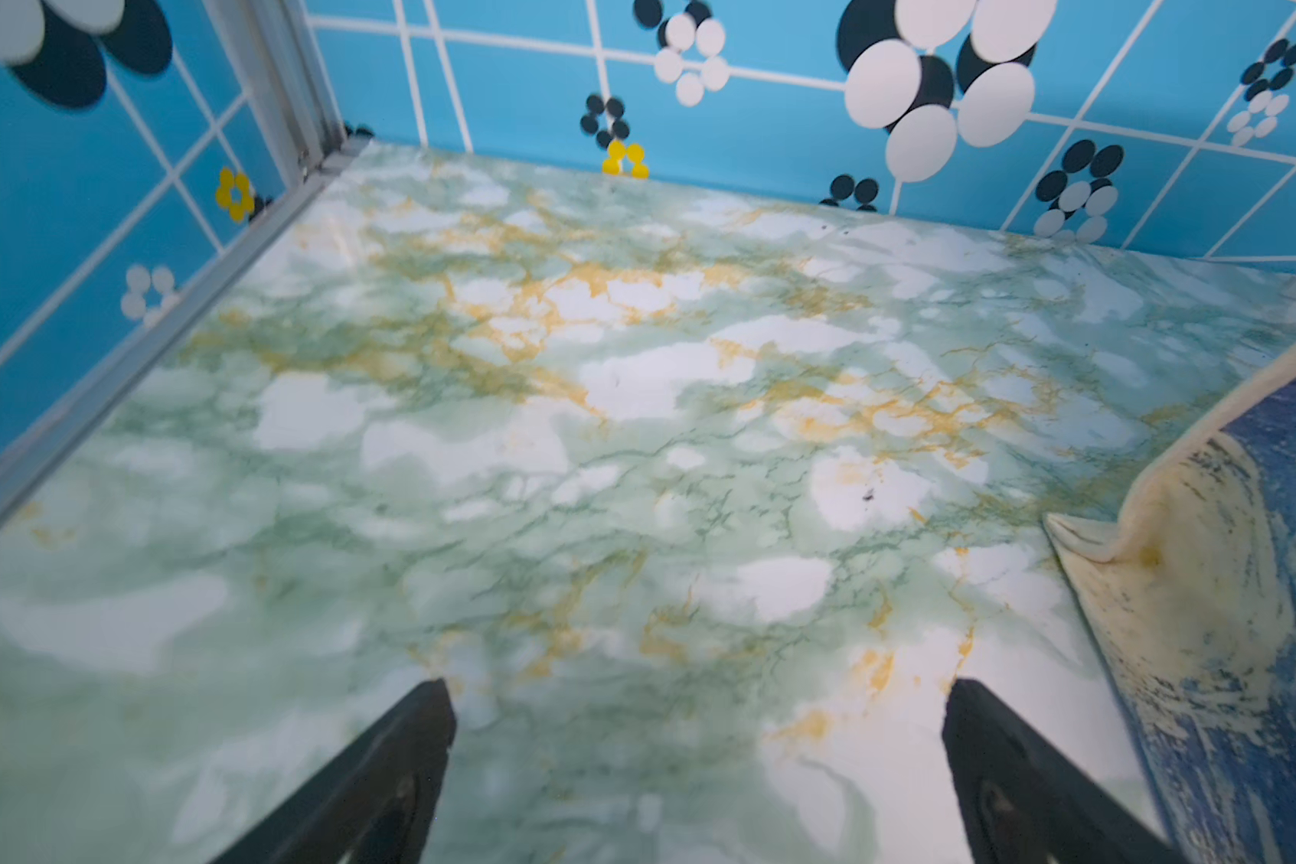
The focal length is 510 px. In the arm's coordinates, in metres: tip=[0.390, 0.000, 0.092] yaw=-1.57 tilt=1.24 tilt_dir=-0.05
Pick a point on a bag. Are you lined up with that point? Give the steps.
Bag: at (1281, 581)
Going straight down, the gripper lands at: (650, 796)
Gap right in the image ≈ 0.194 m
Gap up in the image ≈ 0.048 m
Image right, in the arm's axes = (cos(yaw), sin(yaw)) = (cos(-1.57), sin(-1.57)) = (0.001, -1.000)
Image up, in the arm's axes = (-sin(yaw), cos(yaw)) = (1.000, 0.001)
Move = gap right × image right + gap up × image up = 0.194 × (0.001, -1.000) + 0.048 × (1.000, 0.001) = (0.048, -0.194) m
Target = tip + move = (0.390, 0.000) + (0.048, -0.194) = (0.438, -0.194) m
Length of the move = √(0.048² + (-0.194)²) = 0.200 m
Lined up (within 0.02 m)? 0.200 ≥ 0.02, so no
